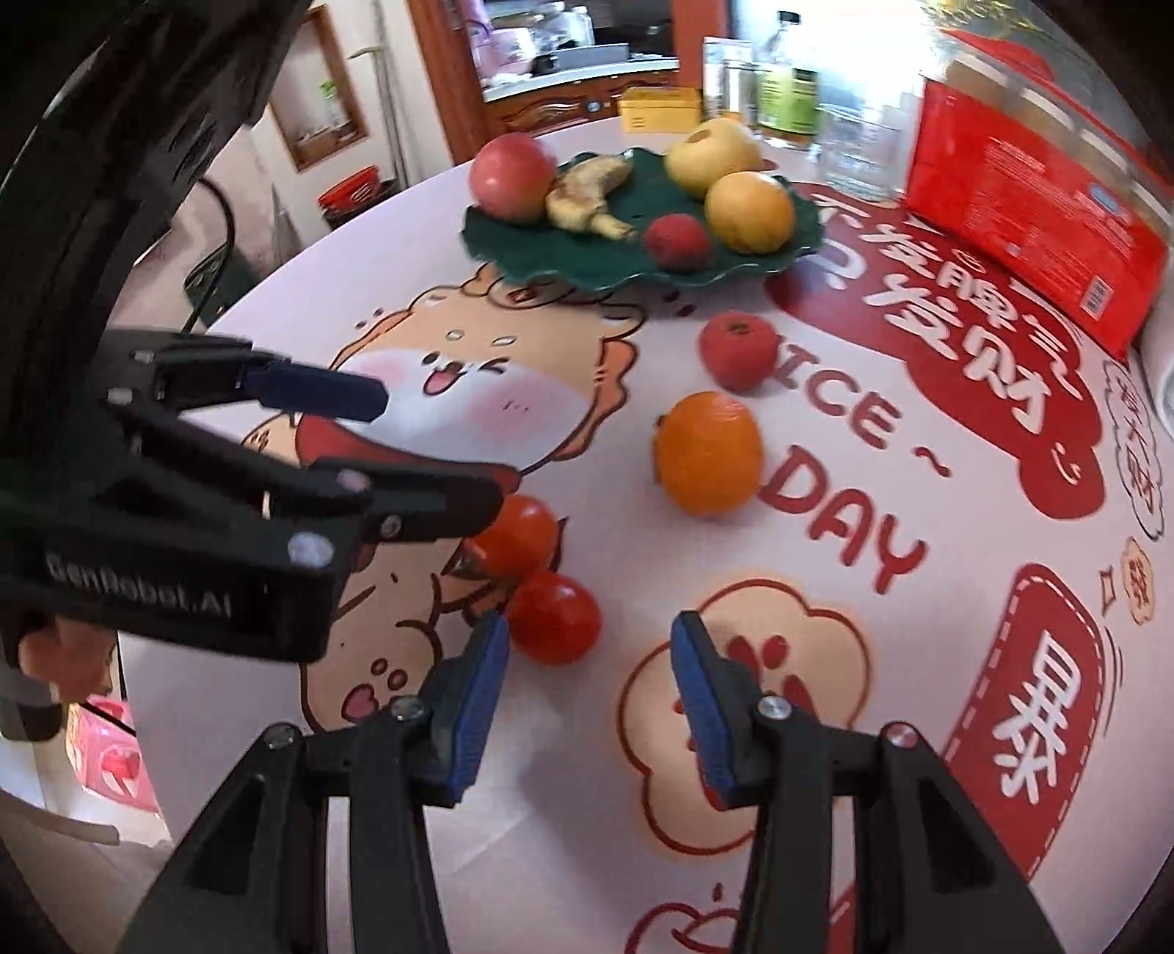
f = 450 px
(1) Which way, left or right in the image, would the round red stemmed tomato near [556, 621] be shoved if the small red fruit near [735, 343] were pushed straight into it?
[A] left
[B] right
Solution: A
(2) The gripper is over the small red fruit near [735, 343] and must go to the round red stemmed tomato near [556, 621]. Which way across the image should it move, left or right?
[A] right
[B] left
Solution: B
